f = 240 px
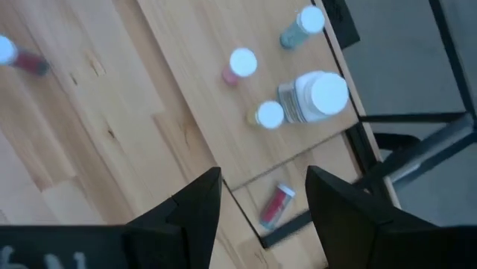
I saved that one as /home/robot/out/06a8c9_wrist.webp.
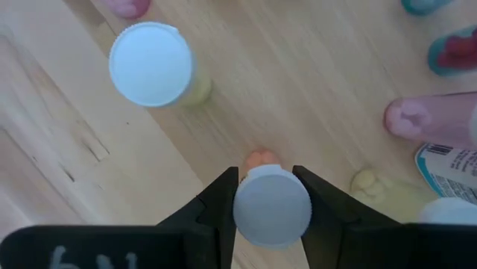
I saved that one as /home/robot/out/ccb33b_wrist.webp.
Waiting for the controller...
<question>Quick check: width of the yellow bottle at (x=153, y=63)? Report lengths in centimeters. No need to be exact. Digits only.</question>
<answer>3</answer>
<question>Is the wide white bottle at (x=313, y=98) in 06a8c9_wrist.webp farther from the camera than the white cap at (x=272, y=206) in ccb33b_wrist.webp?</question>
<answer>Yes</answer>
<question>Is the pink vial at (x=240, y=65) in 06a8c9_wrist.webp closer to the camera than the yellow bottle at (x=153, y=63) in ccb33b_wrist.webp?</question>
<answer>No</answer>
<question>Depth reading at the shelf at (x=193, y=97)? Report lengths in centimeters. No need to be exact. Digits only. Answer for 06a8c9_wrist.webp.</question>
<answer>28</answer>
